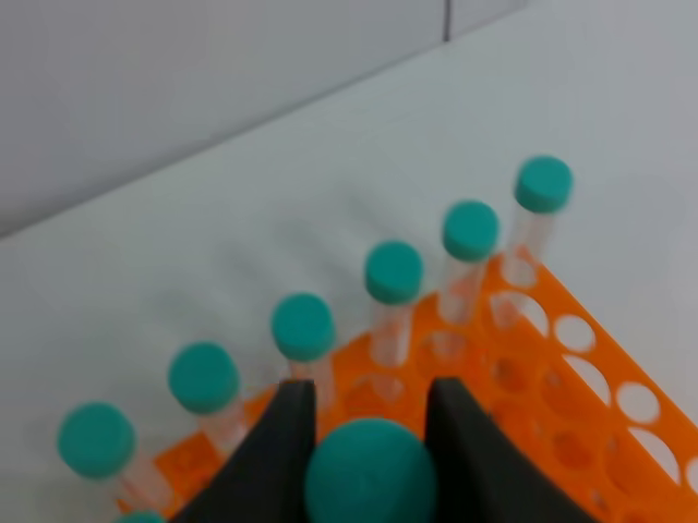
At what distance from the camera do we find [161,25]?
0.289 meters

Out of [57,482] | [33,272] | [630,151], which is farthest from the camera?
[630,151]

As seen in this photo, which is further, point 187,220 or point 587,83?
point 587,83

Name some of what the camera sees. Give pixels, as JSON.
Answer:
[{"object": "orange test tube rack", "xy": [567, 360]}]

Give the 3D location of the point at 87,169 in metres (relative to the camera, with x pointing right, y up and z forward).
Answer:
(-0.131, 0.047, 0.326)

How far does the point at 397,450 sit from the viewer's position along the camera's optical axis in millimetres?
104

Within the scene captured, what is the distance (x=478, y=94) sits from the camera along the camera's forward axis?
0.375 metres

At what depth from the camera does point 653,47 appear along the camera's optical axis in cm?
40.7

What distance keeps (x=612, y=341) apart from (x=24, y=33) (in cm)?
27.1

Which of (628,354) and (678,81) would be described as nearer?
(628,354)

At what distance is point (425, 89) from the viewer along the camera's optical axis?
14.78 inches

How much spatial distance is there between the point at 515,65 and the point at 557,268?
143 millimetres

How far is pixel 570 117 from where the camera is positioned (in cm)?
36.9

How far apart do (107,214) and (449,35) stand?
0.734ft

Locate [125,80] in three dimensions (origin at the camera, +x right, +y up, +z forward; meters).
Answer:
(-0.103, 0.084, 0.299)

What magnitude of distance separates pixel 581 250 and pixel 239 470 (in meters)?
0.262

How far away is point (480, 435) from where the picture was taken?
0.098 metres

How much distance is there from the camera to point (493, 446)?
0.313 ft
